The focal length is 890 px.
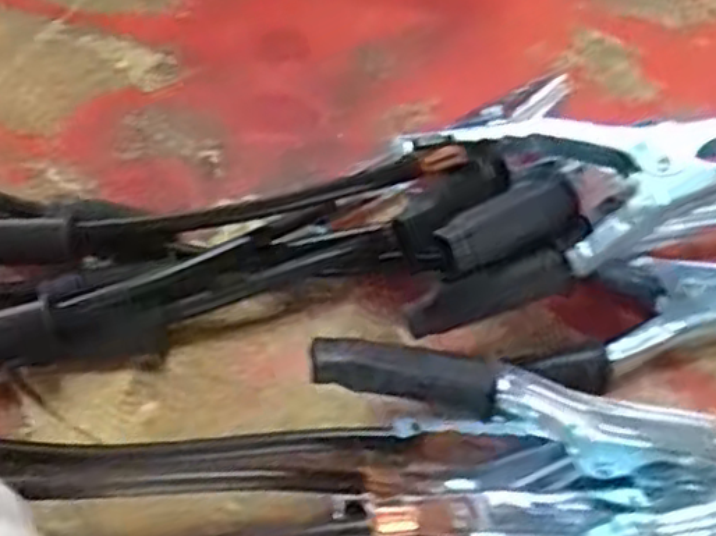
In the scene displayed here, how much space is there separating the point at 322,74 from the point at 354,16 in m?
0.048

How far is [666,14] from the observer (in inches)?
19.77

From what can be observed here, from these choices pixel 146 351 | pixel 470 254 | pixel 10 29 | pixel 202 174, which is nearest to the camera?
pixel 470 254

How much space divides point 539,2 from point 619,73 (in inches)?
2.47

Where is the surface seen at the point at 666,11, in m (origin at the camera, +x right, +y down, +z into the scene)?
(0.162, -0.138, 0.503)

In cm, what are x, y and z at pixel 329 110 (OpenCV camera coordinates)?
(-1.5, -8.0, 45.2)

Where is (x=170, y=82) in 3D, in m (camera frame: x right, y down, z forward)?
(-0.099, -0.098, 0.458)

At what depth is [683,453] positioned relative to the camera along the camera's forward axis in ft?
1.070

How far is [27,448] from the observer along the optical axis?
1.092ft

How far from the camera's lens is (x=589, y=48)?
1.582 ft

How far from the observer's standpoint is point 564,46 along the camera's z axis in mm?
483

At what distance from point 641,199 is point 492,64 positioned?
168 mm

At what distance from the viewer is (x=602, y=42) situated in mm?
486

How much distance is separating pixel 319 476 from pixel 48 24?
0.993 ft

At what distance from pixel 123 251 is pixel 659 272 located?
8.86 inches

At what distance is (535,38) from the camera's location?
48.5cm

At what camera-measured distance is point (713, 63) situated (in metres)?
0.483

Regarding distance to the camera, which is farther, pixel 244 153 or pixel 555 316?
pixel 244 153

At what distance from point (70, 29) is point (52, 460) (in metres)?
0.257

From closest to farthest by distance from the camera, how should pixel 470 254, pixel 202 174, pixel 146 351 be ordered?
pixel 470 254, pixel 146 351, pixel 202 174

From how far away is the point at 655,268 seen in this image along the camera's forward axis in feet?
1.281

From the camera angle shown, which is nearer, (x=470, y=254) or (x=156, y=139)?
(x=470, y=254)
